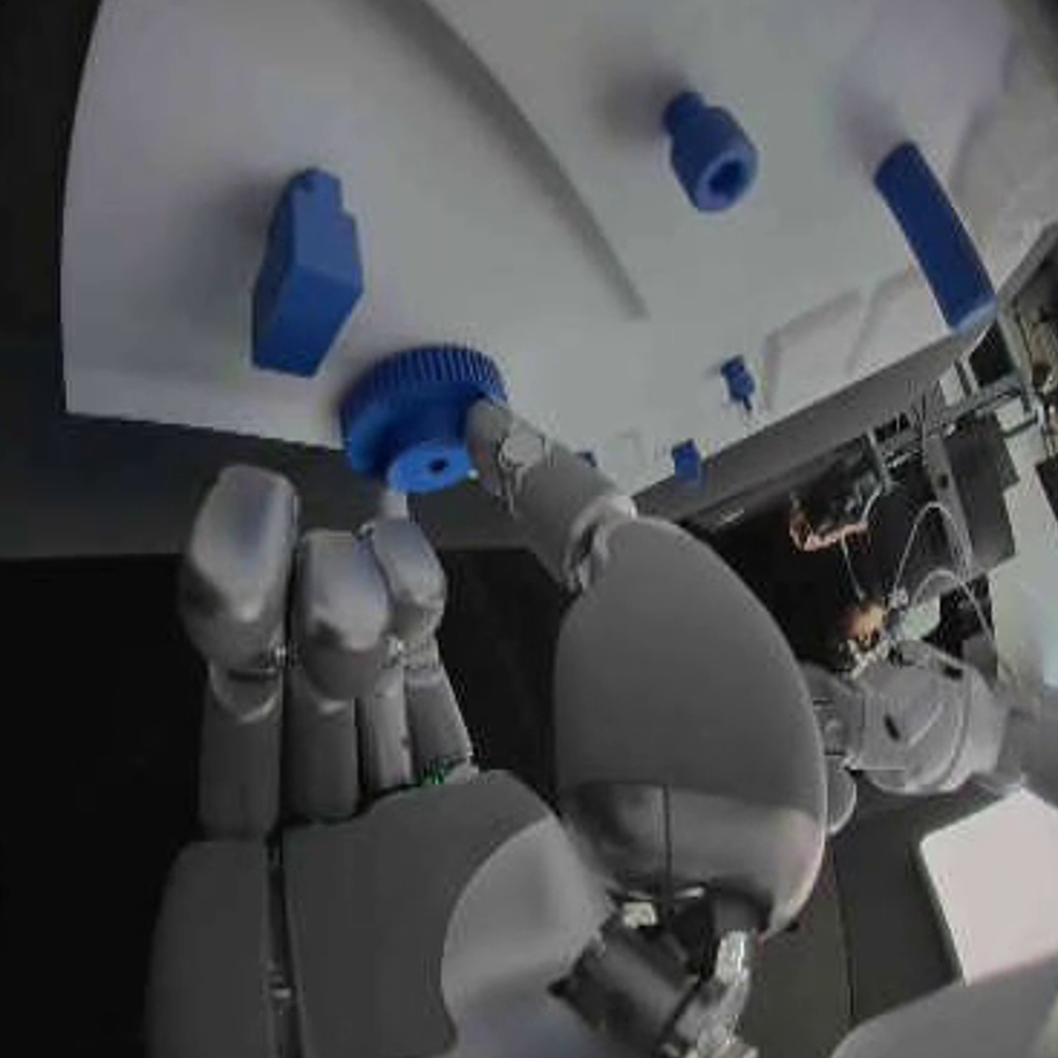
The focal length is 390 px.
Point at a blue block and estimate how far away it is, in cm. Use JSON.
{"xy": [309, 281], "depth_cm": 4.8}
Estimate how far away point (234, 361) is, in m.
0.09
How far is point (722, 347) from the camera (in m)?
0.15
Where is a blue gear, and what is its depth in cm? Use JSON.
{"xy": [405, 422], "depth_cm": 11.9}
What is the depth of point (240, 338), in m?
0.08
